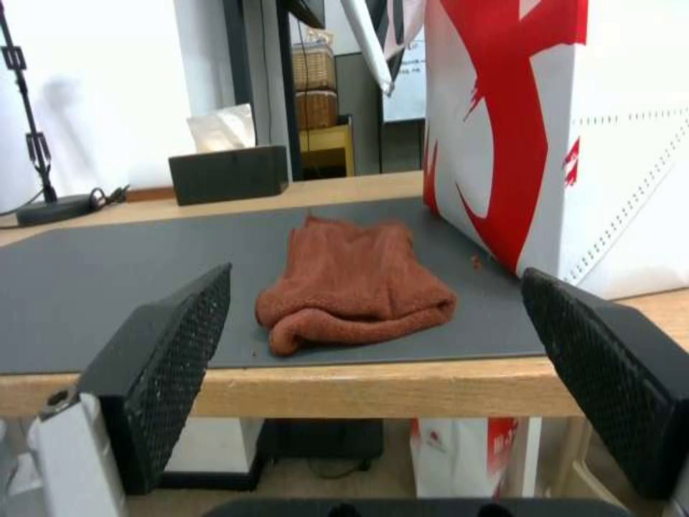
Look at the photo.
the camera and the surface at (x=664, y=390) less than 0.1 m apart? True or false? true
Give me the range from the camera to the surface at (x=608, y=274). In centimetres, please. 23.6
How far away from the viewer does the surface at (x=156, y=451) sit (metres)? 0.077
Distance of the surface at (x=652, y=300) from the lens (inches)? 9.4
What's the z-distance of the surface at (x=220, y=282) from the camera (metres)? 0.112
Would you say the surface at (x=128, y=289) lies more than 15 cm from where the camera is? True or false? true
